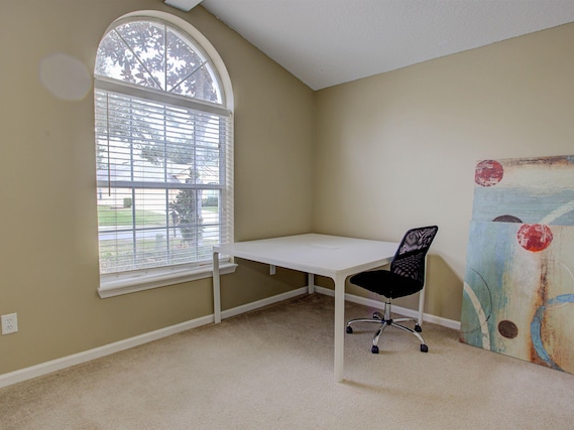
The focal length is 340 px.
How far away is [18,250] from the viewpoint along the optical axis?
204cm

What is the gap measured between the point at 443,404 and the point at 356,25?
260 cm

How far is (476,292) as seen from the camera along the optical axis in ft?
8.24

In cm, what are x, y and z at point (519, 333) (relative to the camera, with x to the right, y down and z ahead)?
(162, 83, 231)

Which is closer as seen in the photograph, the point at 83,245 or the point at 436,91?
the point at 83,245

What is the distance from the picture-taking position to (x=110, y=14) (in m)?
2.30

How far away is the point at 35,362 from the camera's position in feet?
7.00

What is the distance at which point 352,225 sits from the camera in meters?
3.51

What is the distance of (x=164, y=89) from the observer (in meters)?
2.64

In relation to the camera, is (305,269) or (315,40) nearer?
(305,269)

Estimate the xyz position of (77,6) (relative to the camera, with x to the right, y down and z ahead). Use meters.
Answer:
(-1.33, -1.32, 2.16)

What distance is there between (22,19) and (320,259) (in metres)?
2.30

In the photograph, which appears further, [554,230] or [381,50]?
[381,50]

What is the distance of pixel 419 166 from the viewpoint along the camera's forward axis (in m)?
2.98

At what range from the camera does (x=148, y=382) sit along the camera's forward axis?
6.79 feet

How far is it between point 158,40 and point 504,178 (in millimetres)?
2827

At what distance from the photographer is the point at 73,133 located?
2.19 m

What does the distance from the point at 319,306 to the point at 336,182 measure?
132 cm

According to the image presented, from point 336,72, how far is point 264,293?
231 centimetres

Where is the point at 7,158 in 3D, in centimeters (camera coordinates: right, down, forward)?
(-160, -32, 197)

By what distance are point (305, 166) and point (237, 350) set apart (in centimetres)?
207
